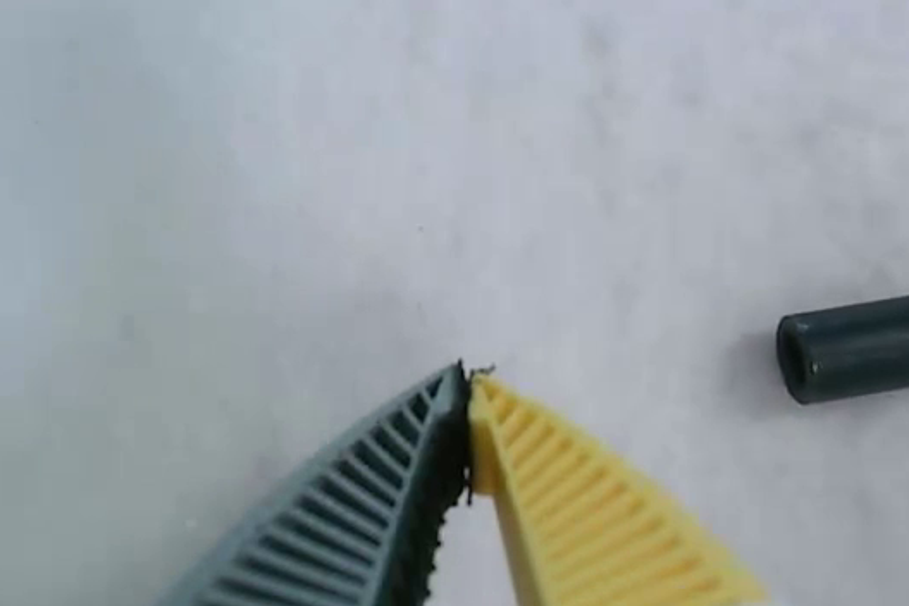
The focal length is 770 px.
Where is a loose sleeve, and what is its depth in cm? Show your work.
Location: (880, 345)
Opposite edges: (872, 301), (887, 391)
Size in the image = √((887 - 872)² + (391 - 301)²) = 91 px
Actual size ≈ 1.8 cm
Distance = focal length · actual size / size in the image = 770 · 1.8 / 91 = 15.2 cm
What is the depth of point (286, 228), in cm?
17.8
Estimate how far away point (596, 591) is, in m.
0.08
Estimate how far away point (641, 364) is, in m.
0.17
